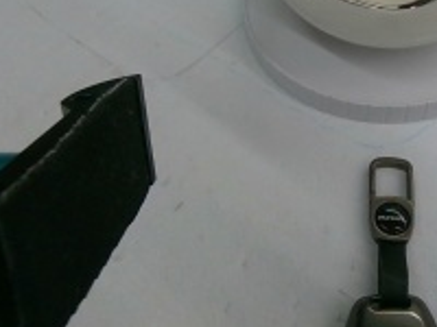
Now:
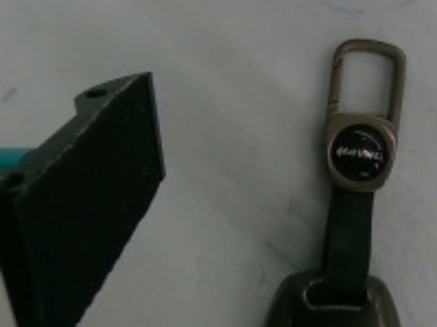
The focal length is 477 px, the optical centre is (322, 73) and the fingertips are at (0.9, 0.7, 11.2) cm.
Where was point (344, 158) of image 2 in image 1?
[383, 221]
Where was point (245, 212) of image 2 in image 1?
[323, 270]
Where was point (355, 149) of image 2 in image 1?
[389, 216]
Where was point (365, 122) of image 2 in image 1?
[394, 200]
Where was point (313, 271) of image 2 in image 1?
[372, 295]
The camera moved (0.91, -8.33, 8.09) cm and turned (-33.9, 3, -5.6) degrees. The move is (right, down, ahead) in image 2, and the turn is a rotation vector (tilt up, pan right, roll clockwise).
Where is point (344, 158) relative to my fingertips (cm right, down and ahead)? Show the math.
Same point in image 1: (383, 221)
Lens distortion: small
With the camera's turn undone = (383, 221) rotated by (33.9, -3, 5.6) degrees = (356, -65)
Parallax in y = -65 - 158 = -223 px
Pixels from centre = -65 - 73 = -138 px
Depth = (focal length * move down - pixels from centre * move ahead) / parallax = (477 * (-8.33) - (-138) * 8.09) / (-223) = (-3973.41 - (-1116.42)) / (-223) = -2856.99 / (-223) = 12.8 cm
Right of the camera = (x - centre x) * depth / focal length = (344 - 322) * 12.8 / 477 = 0.6 cm
Down from the camera = (y - centre y) * depth / focal length = (158 - 73) * 12.8 / 477 = 2.3 cm
Offset = (right, down, depth) - fingertips = (0.6, 2.3, 12.8) - (0.9, 0.7, 11.2) = (-0.3, 1.6, 1.6) cm
If I closed now, would that point be between the fingertips? no
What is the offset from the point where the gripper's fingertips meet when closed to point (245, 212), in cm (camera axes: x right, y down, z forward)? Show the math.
Same point in image 1: (323, 270)
Lens distortion: small
With the camera's turn undone = (323, 270) rotated by (33.9, -3, 5.6) degrees = (293, -25)
Parallax in y = -25 - 212 = -237 px
Pixels from centre = -25 - 73 = -98 px
Depth = (focal length * move down - pixels from centre * move ahead) / parallax = (477 * (-8.33) - (-98) * 8.09) / (-237) = (-3973.41 - (-792.82)) / (-237) = -3180.59 / (-237) = 13.4 cm
Right of the camera = (x - centre x) * depth / focal length = (245 - 322) * 13.4 / 477 = -2.2 cm
Down from the camera = (y - centre y) * depth / focal length = (212 - 73) * 13.4 / 477 = 3.9 cm
Offset = (right, down, depth) - fingertips = (-2.2, 3.9, 13.4) - (0.9, 0.7, 11.2) = (-3.1, 3.2, 2.2) cm
If I closed now, would that point be between the fingertips? no
